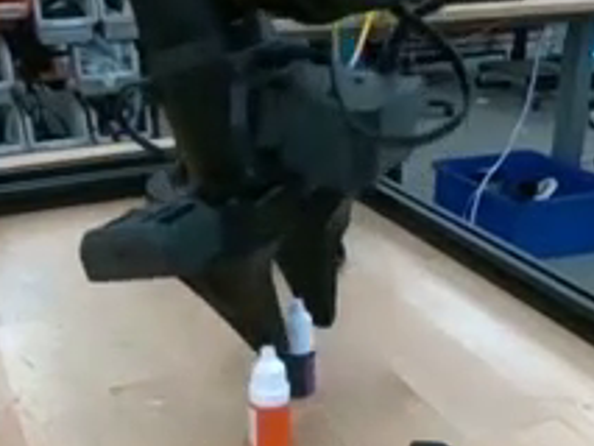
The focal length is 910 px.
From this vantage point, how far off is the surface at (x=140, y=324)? 51.6cm
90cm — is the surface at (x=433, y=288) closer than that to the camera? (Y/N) Y
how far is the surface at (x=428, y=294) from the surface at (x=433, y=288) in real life 0.7cm
